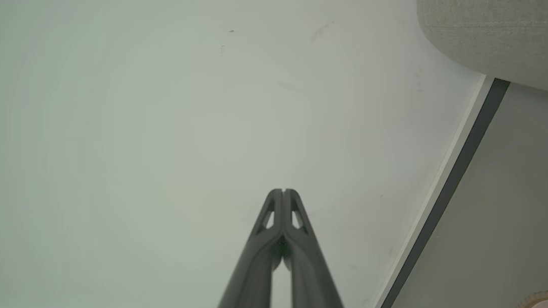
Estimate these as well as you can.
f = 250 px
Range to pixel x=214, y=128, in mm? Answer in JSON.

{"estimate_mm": 553}

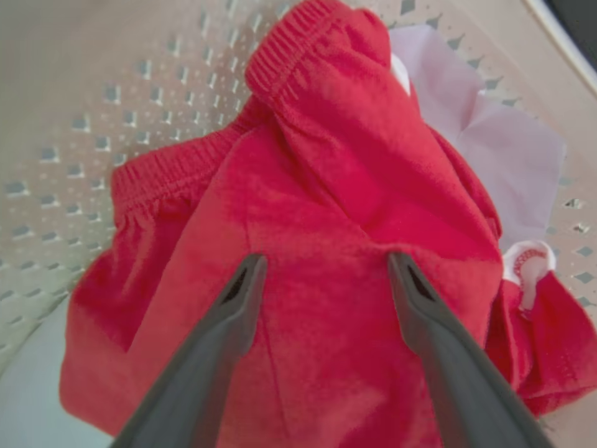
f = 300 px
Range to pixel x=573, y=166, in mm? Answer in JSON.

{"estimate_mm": 127}

